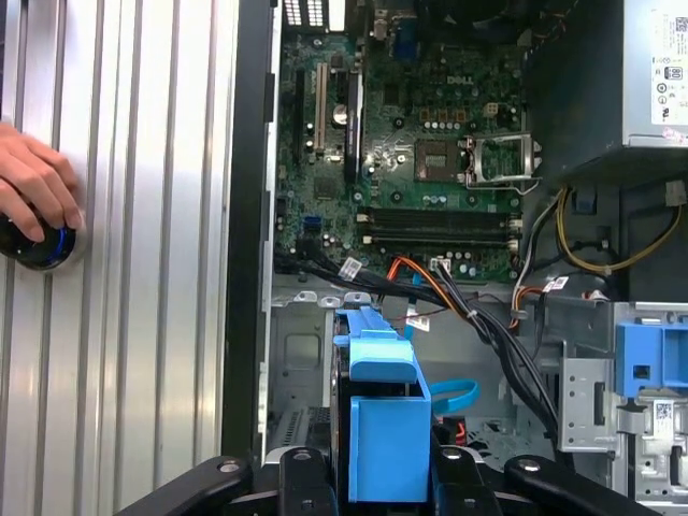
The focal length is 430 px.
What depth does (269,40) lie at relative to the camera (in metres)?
0.270

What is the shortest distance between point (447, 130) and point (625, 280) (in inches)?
9.00

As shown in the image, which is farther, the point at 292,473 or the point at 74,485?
the point at 74,485

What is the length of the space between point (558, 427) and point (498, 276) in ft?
0.571

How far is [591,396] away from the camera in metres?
0.275

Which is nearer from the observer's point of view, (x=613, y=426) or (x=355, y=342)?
(x=355, y=342)

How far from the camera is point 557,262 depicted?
1.420ft

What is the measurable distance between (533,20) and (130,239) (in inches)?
16.78

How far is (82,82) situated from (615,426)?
56.6 centimetres

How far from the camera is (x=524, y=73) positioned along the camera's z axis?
42.9 cm

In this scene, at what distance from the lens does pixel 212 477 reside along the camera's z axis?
102 millimetres

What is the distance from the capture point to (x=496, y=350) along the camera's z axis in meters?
0.353

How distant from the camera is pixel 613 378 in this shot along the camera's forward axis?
0.903ft

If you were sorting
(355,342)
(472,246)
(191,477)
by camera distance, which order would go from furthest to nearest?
(472,246), (355,342), (191,477)

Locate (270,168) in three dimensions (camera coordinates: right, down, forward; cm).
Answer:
(-4.5, -6.0, 27.1)

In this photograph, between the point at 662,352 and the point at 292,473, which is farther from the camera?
the point at 662,352

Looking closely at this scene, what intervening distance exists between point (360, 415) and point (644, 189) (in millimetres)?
417

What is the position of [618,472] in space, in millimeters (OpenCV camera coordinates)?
(183, 138, 278)

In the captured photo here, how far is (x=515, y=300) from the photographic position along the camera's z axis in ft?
1.331

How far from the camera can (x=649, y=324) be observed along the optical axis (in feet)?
0.895

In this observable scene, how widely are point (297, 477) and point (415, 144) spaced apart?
1.226 ft

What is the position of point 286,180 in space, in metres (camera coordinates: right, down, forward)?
(-0.054, -0.082, 0.422)

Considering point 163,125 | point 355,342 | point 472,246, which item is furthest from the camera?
point 163,125
